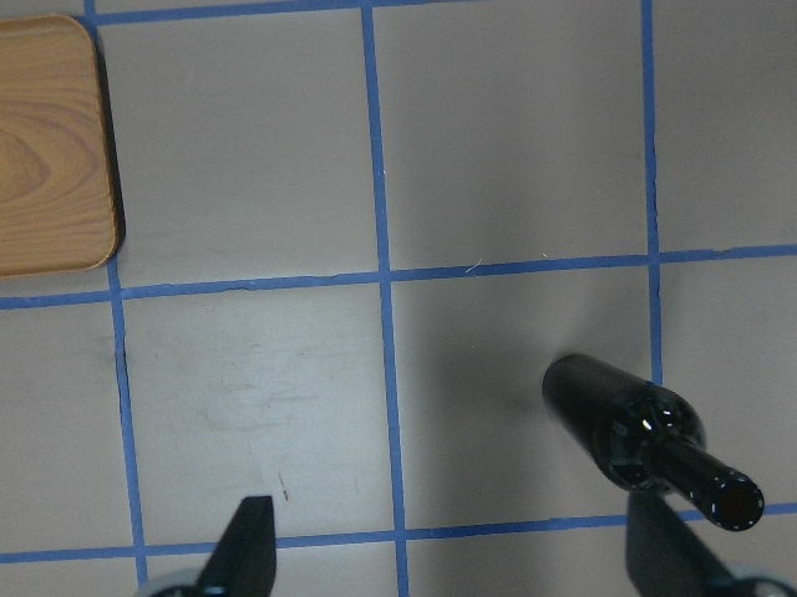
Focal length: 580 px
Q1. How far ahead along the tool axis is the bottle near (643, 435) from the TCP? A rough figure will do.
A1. 18 centimeters.

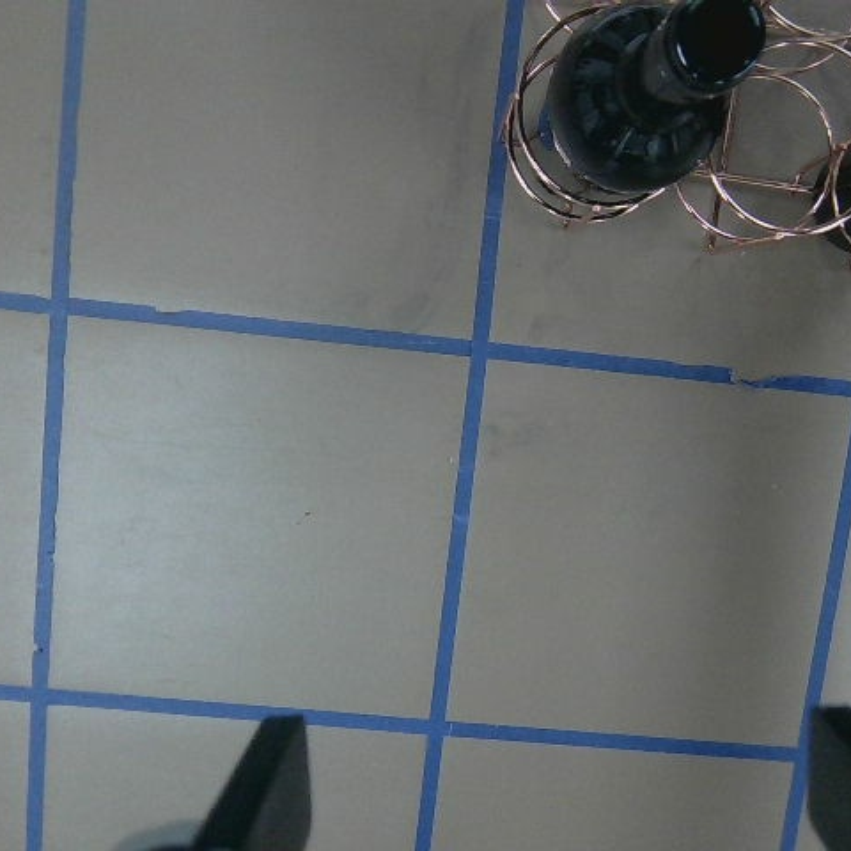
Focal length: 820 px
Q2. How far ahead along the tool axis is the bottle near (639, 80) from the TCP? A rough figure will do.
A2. 13 centimeters.

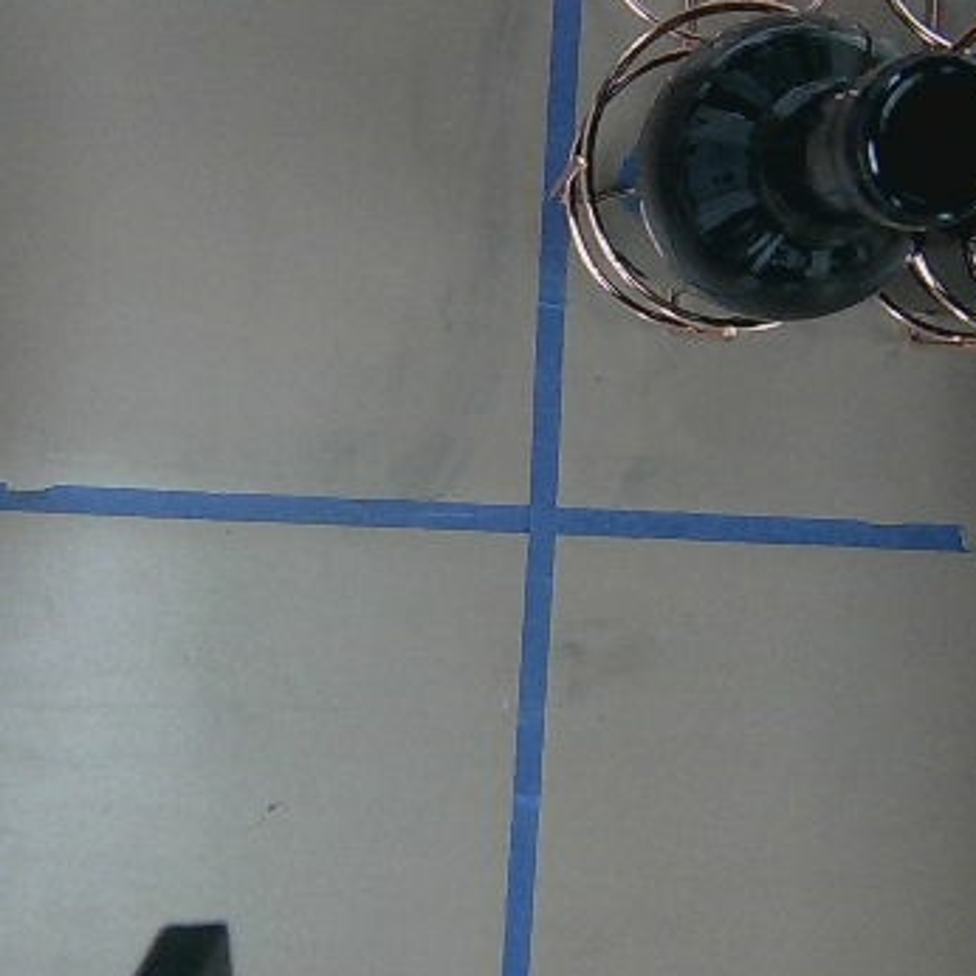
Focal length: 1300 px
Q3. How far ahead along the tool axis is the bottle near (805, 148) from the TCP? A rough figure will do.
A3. 10 centimeters.

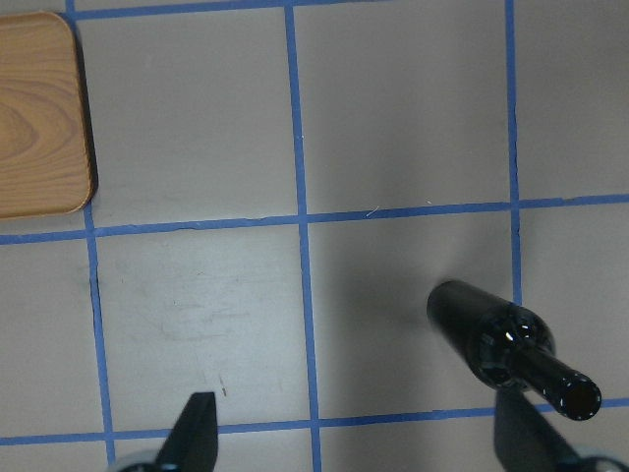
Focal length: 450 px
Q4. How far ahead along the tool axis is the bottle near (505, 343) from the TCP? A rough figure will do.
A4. 18 centimeters.

